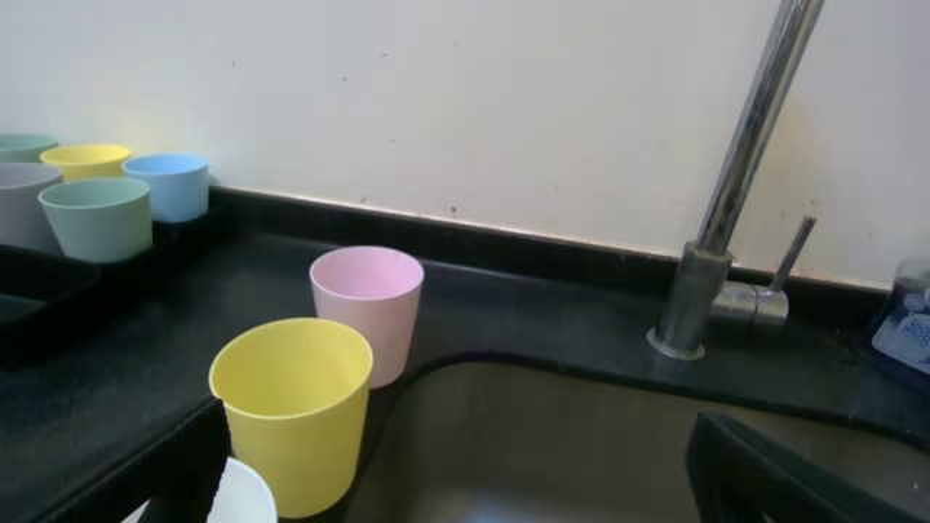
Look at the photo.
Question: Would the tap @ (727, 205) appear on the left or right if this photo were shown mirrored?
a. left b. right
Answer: a.

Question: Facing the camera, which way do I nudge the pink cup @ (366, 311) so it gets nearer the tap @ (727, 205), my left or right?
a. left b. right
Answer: a.

